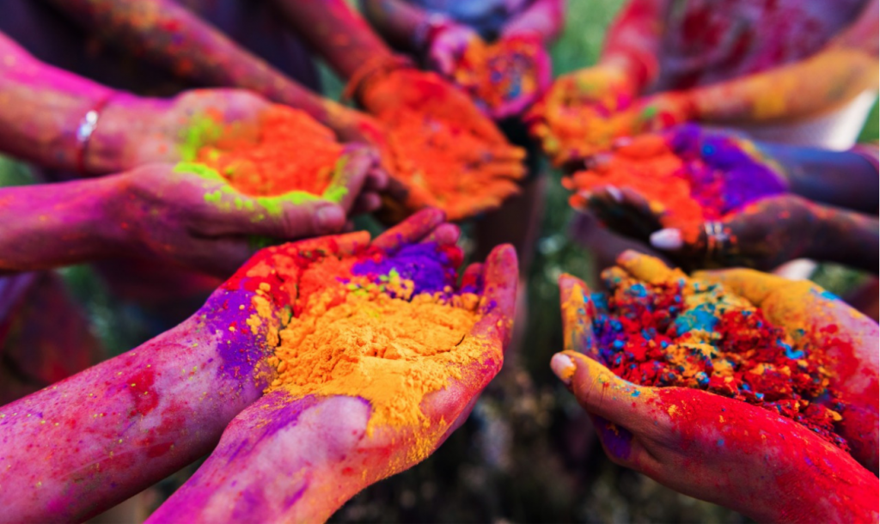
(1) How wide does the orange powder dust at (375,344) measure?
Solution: approx. 10.1 cm
